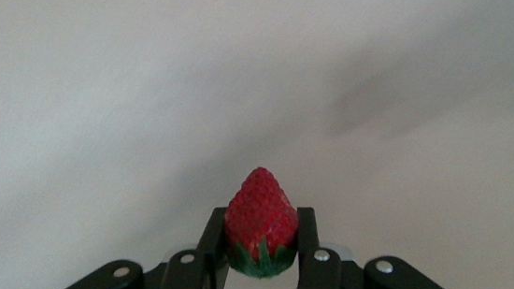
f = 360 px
| the strawberry width, estimated | 0.028m |
| the strawberry camera depth | 0.130m |
| length estimate for the strawberry | 0.045m |
